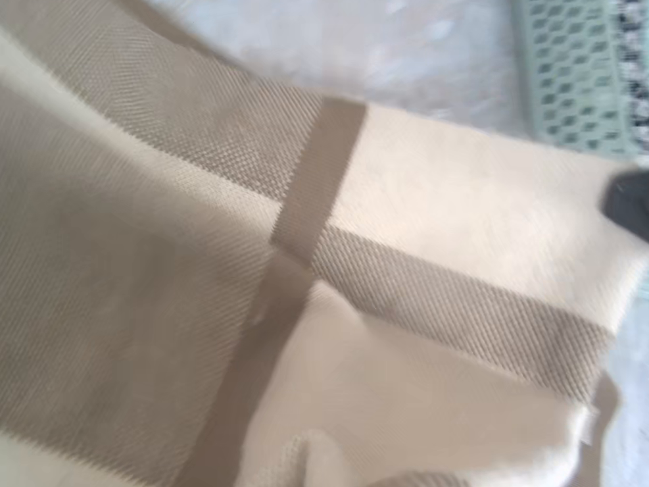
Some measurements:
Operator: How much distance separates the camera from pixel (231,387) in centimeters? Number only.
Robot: 18.8
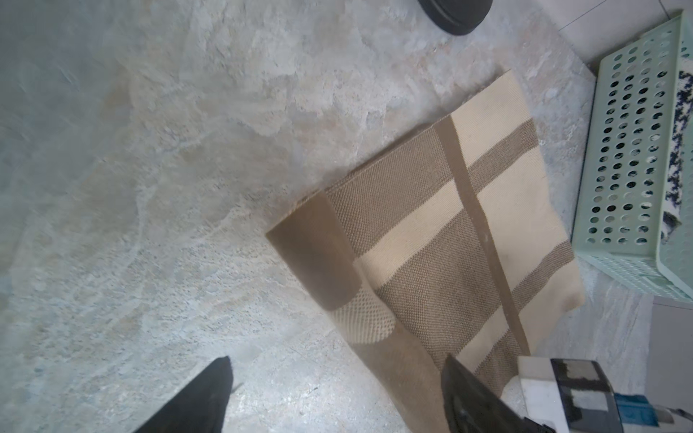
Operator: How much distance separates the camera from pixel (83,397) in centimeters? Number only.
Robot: 13.4
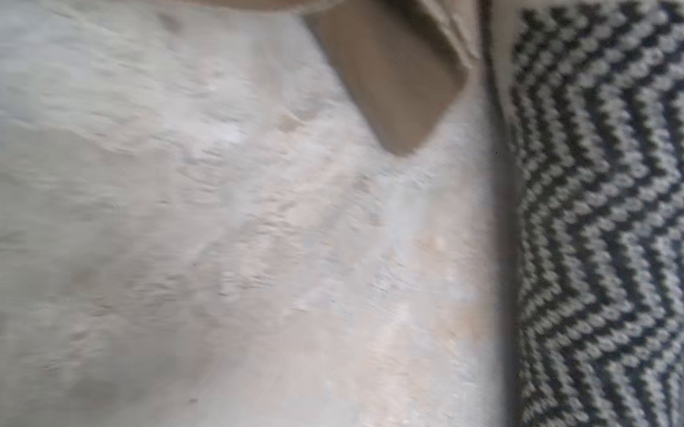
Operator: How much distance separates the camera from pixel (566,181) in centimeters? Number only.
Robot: 18.5
